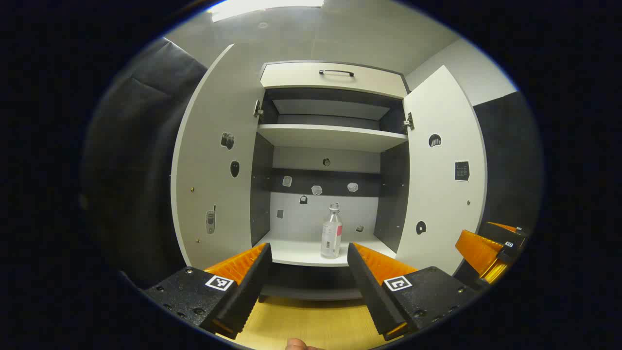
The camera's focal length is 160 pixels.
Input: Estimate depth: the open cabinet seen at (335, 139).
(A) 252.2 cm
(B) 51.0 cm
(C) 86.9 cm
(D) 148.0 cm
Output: B
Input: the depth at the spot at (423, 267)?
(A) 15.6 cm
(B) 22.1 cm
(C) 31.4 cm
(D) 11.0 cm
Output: B
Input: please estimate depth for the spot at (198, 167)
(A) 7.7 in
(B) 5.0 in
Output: A
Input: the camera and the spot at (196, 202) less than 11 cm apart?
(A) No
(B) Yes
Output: A
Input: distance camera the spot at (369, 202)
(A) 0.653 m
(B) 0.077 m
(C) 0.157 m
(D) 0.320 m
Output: A
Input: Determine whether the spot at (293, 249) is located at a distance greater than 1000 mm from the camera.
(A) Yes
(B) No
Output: B
